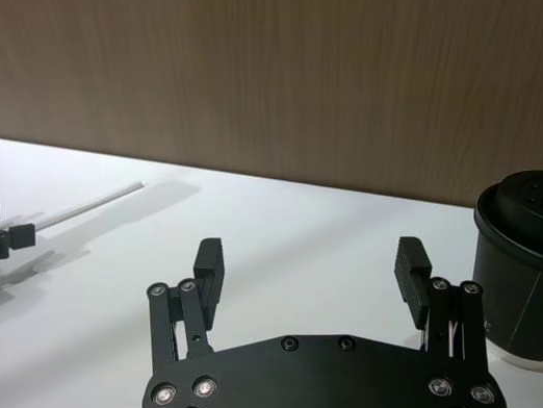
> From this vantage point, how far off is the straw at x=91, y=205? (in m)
0.436 meters
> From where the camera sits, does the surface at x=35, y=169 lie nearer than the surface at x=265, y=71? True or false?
False
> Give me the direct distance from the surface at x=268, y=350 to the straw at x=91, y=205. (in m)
0.371 meters
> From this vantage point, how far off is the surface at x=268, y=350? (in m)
0.120 meters
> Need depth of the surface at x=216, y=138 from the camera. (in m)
0.472 meters
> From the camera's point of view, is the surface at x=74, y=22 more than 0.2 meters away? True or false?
True
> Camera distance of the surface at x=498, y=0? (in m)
0.309 meters
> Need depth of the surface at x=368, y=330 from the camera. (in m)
0.295 meters
